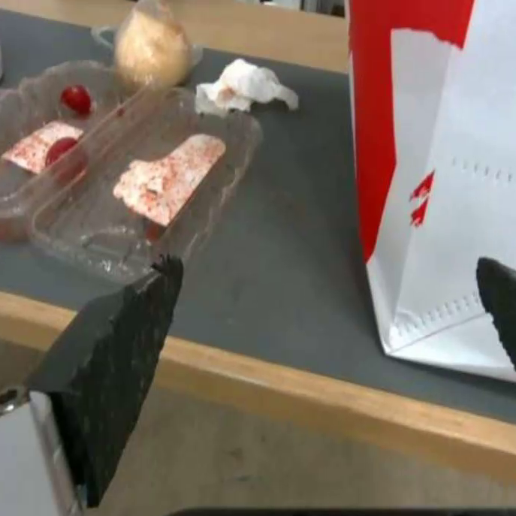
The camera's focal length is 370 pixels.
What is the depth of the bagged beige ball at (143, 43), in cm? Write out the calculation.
Actual span ≈ 8.1 cm
Opposite edges: (115, 43), (190, 43)
Span in pixels = 190 - 115 = 75 px
Depth = focal length * actual span / span in pixels = 370 * 8.1 / 75 = 40.0 cm
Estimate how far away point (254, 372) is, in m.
0.218
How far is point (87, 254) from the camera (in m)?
0.261
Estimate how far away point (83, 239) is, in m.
0.272
